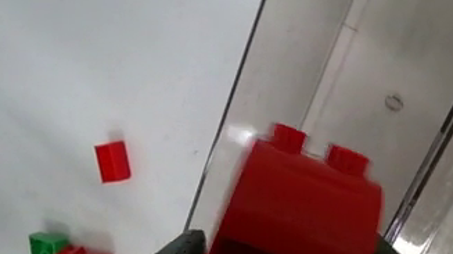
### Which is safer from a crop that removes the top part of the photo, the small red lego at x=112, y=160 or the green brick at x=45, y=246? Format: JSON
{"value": "the green brick"}

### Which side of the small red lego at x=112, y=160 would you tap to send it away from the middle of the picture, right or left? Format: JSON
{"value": "right"}

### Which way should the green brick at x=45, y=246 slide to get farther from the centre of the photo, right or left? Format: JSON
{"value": "left"}

